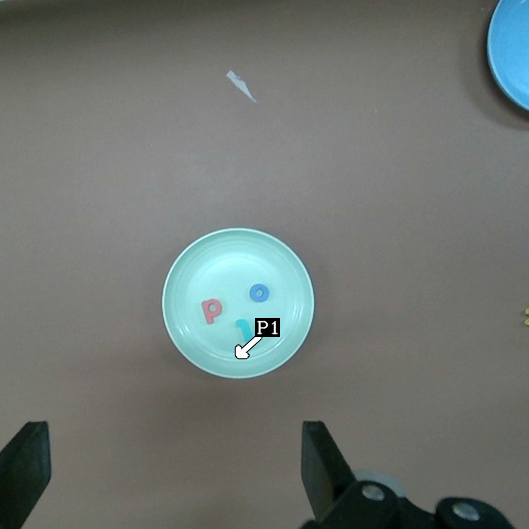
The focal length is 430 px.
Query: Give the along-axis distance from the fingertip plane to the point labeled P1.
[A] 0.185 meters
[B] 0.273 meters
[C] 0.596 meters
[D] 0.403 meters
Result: D
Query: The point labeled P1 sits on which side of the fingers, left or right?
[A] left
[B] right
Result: B
